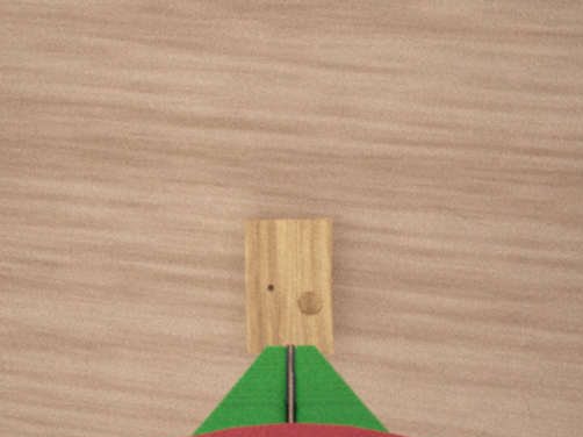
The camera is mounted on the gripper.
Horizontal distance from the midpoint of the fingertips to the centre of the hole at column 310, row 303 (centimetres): 1.2
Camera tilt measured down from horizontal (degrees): 84
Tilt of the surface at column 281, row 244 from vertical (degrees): 90
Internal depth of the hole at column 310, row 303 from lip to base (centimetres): 0.5
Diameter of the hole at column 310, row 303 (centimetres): 1.6
